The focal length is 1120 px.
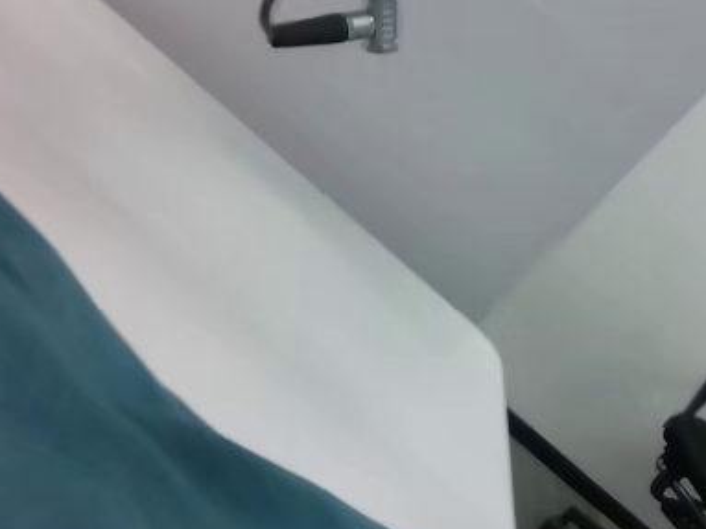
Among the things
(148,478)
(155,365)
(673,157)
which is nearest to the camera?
(148,478)

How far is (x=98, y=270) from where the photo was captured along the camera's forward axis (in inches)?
16.47

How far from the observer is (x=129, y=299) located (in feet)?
1.37

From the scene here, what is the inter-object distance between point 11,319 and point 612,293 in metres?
2.44

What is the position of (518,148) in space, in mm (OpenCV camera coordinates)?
(105, -74, 708)

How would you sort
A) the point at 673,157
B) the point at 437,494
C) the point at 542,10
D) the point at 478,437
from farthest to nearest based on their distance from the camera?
the point at 673,157 > the point at 542,10 > the point at 478,437 > the point at 437,494

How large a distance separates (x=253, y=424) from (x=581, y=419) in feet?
8.11

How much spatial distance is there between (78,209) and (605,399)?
244.6 cm

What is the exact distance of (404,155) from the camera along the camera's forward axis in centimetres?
72.0

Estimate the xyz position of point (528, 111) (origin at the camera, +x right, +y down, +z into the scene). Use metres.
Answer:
(0.110, -0.096, 0.700)

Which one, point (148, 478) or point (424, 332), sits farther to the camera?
point (424, 332)

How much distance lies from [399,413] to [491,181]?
248 mm

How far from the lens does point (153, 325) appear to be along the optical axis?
415mm

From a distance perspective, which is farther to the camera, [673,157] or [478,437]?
[673,157]

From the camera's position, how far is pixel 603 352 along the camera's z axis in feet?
8.88

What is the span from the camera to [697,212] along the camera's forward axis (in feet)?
8.37

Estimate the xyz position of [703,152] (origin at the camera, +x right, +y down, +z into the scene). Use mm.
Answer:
(790, -255, 2503)

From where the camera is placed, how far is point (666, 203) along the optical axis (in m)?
2.56

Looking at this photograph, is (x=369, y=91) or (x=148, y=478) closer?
(x=148, y=478)

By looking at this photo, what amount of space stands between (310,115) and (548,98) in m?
0.15

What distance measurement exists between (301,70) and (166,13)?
3.50 inches

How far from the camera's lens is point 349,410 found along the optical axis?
0.48 m

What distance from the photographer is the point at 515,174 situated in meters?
0.71
